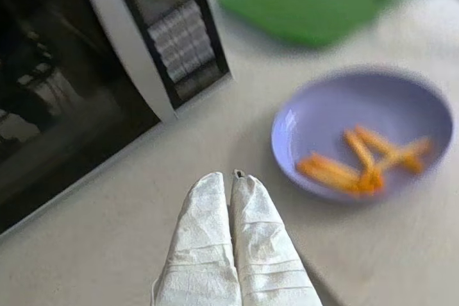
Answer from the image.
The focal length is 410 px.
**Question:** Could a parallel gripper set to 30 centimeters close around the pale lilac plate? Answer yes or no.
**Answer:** yes

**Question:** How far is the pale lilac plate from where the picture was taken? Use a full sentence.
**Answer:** The distance between the lens and the pale lilac plate is 51.1 centimeters.

